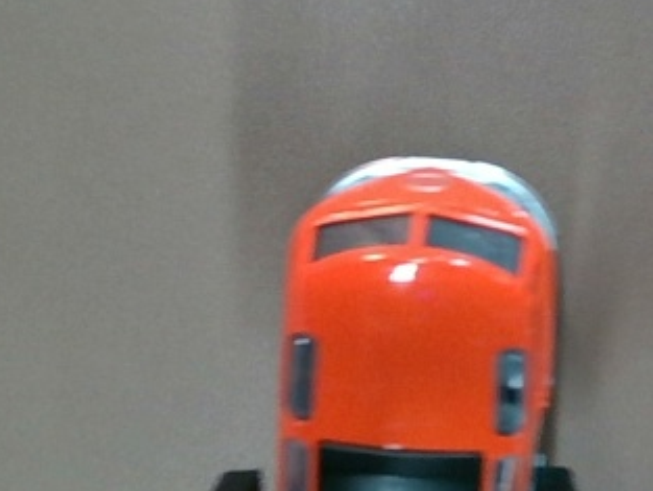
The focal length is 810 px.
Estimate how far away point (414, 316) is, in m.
0.132
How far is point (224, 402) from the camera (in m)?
0.188
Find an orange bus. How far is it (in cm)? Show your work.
Pixel: (420, 345)
Opposite edges: (281, 422), (539, 435)
Size in pixels = √((539 - 281)² + (435 - 422)²) = 258 px
Real size ≈ 4.4 cm
Depth = focal length × real size / size in pixels = 810 × 4.4 / 258 = 13.8 cm
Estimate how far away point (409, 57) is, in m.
0.177
